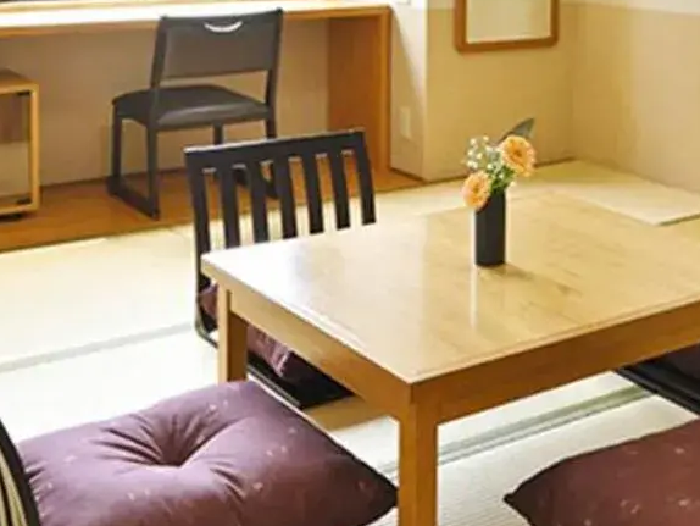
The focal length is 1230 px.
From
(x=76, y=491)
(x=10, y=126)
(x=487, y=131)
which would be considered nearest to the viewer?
(x=76, y=491)

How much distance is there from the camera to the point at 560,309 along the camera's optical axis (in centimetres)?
251

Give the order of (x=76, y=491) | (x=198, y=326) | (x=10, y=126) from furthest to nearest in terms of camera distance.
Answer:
(x=10, y=126)
(x=198, y=326)
(x=76, y=491)

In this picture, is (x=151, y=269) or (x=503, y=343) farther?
(x=151, y=269)

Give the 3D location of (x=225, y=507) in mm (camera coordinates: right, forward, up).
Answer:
(-218, 2175, -421)

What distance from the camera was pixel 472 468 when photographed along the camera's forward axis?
109 inches

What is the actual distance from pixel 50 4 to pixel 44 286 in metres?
1.59

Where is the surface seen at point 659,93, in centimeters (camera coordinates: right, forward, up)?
(133, 526, 73)

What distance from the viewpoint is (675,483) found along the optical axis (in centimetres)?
225

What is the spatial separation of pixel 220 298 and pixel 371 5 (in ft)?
9.43

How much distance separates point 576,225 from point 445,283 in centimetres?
59

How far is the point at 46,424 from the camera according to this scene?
2.96 m

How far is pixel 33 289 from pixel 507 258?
1.76 metres

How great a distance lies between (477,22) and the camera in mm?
5362

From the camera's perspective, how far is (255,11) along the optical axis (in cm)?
485

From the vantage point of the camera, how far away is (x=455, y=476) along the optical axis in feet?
8.93

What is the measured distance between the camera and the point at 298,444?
2348mm

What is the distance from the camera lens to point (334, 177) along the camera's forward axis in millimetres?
3379

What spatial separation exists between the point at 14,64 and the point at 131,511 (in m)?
3.29

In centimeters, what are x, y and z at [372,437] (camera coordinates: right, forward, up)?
(5, 291, -40)

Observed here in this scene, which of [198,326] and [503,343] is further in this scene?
[198,326]

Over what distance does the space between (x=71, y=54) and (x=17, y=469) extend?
3.48 m

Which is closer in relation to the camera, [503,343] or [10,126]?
[503,343]
